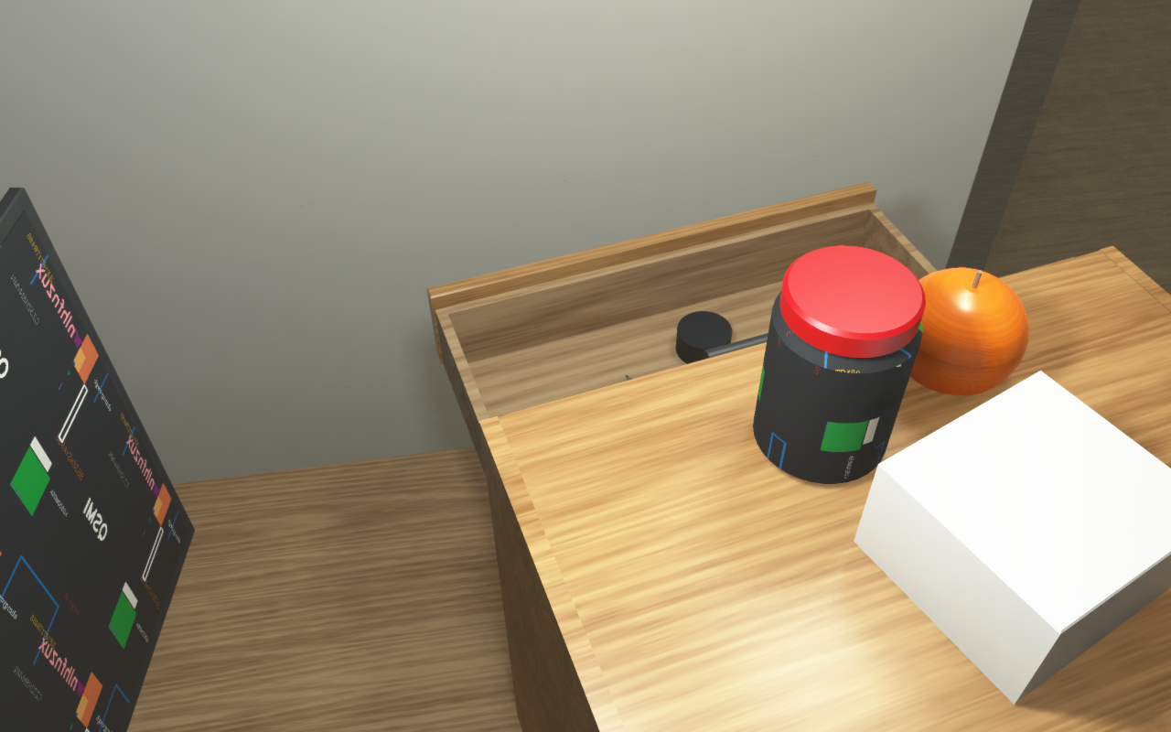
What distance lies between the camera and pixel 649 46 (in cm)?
103.2

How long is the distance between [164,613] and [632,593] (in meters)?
0.412

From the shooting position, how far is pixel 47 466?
21.99 inches

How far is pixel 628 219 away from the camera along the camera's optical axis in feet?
3.897

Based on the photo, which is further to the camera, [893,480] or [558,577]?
[558,577]

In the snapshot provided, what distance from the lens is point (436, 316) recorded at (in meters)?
0.759

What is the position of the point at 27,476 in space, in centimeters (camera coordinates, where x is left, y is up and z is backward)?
(30.0, -5.9, -54.0)

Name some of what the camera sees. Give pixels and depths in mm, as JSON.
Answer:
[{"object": "cap", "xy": [701, 335], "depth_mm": 788}]

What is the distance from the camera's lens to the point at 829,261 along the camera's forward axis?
462mm

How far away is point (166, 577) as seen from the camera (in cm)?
71.2

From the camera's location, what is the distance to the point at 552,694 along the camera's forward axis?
0.538 meters

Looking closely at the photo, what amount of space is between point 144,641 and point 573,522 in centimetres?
36.5

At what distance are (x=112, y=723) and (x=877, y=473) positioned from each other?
1.650 feet

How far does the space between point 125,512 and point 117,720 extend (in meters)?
0.132

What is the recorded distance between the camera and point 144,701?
798mm

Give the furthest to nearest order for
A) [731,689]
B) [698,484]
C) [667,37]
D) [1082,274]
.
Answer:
[667,37], [1082,274], [698,484], [731,689]

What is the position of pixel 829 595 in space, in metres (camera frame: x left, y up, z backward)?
(-0.112, -0.105, -0.459)

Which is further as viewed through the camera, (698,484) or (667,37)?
(667,37)
